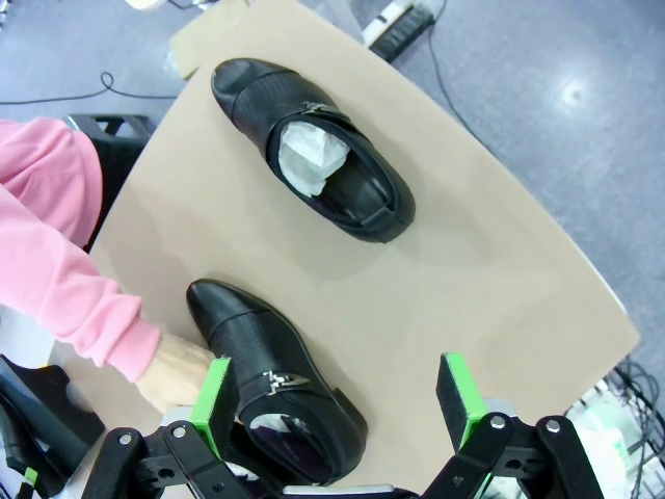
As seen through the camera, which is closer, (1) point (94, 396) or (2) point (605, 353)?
(2) point (605, 353)

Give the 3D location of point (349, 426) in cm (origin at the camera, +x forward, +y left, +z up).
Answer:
(36.6, -1.7, -17.6)

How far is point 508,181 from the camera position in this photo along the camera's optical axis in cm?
33.4

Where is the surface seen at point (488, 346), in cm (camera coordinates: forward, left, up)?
(35.9, -16.1, -9.2)

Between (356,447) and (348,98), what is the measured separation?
36.3cm

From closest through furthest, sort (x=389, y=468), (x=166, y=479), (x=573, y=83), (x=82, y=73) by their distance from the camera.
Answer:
(x=166, y=479) < (x=389, y=468) < (x=573, y=83) < (x=82, y=73)

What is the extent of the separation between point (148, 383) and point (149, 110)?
1.575m

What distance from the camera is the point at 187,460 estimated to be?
0.079 metres

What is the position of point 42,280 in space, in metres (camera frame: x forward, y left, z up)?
(0.324, 0.317, -0.024)

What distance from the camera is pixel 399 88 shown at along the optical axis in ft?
1.151

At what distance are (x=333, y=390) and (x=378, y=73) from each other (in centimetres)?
34.4

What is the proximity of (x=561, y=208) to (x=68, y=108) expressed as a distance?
2.485 metres

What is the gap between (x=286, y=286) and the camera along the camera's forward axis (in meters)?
0.415

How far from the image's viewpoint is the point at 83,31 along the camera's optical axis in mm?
1628

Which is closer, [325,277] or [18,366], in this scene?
[325,277]

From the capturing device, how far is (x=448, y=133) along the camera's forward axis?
0.345 m

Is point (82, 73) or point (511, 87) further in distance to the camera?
point (82, 73)

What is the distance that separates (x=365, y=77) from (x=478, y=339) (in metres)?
0.294

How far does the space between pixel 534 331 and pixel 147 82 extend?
1.847 meters

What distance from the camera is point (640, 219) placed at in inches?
37.87

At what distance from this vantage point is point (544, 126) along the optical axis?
1.036m

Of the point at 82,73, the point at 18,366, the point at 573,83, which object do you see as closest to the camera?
the point at 18,366

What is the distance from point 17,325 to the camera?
2.022 metres
